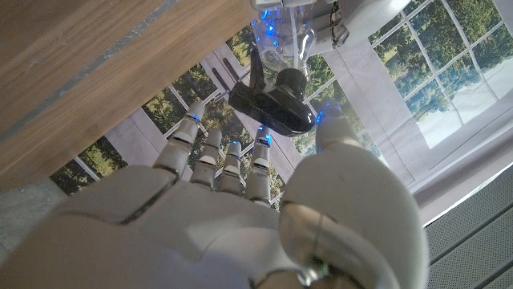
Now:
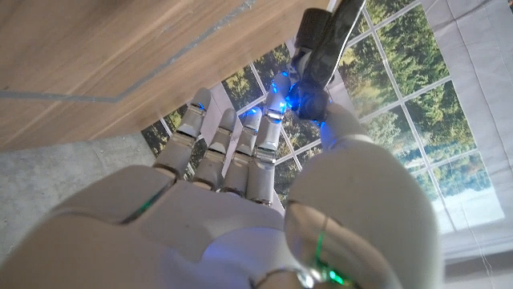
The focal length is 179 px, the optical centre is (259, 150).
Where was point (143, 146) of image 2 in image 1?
[56, 194]
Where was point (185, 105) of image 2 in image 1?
[103, 137]
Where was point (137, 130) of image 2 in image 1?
[43, 176]
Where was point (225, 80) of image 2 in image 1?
[145, 105]
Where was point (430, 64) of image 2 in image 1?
[320, 69]
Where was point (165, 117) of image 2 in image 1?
[80, 155]
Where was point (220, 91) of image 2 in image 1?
[142, 117]
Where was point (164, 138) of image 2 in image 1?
[83, 178]
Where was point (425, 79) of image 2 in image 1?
[319, 80]
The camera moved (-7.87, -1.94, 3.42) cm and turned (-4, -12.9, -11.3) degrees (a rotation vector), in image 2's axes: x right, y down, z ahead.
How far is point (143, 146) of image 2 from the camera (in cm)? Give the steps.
Same point in image 1: (56, 194)
Lens distortion: small
Without the rotation = (56, 194) rotated by (4, 12.9, 11.3) degrees = (129, 145)
Disparity in x = 129 - 143 = -14 px
Pixels from centre = 129 - 259 = -130 px
Depth = (focal length × move right - pixels from centre × move ahead) / disparity = (179 × (-7.87) - (-130) × 3.42) / (-14) = (-1408.73 - (-444.6)) / (-14) = -964.13 / (-14) = 68.9 cm
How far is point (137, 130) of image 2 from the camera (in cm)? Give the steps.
Same point in image 1: (43, 176)
Lens distortion: small
Without the rotation = (43, 176) rotated by (4, 12.9, 11.3) degrees = (122, 129)
Disparity in x = 122 - 137 = -15 px
Pixels from centre = 122 - 259 = -137 px
Depth = (focal length × move right - pixels from centre × move ahead) / disparity = (179 × (-7.87) - (-137) × 3.42) / (-15) = (-1408.73 - (-468.54)) / (-15) = -940.19 / (-15) = 62.7 cm
